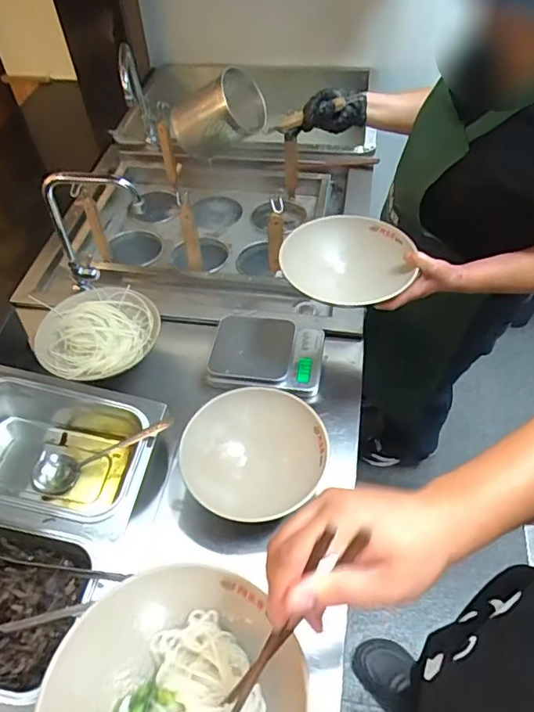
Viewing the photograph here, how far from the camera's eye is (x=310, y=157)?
1380 millimetres

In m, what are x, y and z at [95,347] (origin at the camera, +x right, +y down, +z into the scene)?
(-0.288, -0.015, 0.891)

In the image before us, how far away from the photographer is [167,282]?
3.483 feet

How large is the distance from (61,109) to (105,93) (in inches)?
6.33

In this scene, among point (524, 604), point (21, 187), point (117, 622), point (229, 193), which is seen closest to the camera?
point (524, 604)

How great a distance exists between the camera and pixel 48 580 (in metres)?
0.603

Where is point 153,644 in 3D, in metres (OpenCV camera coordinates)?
(-0.100, 0.256, 0.473)

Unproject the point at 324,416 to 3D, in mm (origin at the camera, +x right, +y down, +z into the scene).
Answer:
(95, 100, 877)

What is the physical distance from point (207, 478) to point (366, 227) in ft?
1.614

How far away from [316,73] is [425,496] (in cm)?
125.6

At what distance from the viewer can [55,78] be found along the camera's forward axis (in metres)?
1.526

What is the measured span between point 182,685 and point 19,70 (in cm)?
165.4

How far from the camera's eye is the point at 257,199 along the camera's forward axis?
1.324 meters

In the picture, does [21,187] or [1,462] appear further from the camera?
[21,187]

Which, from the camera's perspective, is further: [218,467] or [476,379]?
[476,379]

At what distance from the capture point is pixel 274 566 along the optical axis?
0.331 meters

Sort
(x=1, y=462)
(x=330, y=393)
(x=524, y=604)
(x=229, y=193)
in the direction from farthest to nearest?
1. (x=229, y=193)
2. (x=330, y=393)
3. (x=1, y=462)
4. (x=524, y=604)

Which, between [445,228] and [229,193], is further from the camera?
[229,193]

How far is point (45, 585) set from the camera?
60.0 centimetres

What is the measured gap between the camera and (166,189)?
1.282m

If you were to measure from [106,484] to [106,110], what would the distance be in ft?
4.353

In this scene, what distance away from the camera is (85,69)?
4.986 ft

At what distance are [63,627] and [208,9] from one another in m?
1.346
